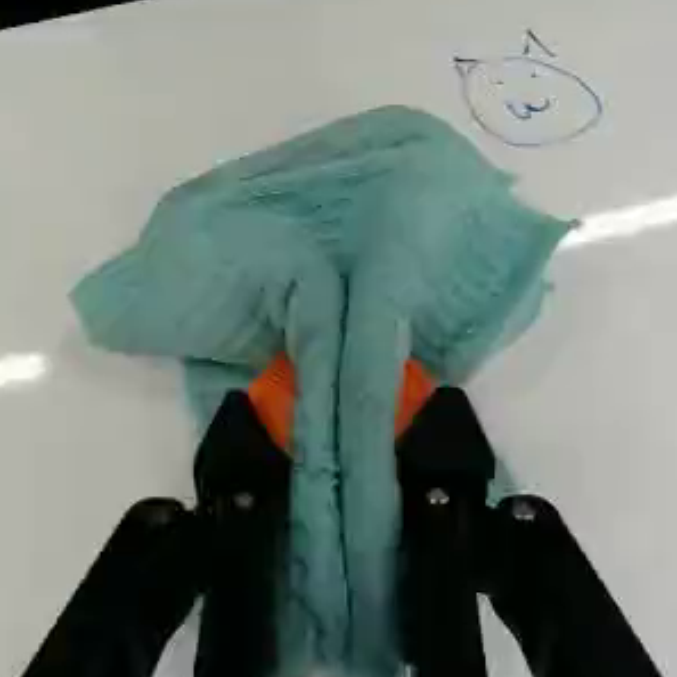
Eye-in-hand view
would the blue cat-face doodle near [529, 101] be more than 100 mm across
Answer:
No.
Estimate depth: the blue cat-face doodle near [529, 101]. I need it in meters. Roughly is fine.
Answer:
0.26 m.
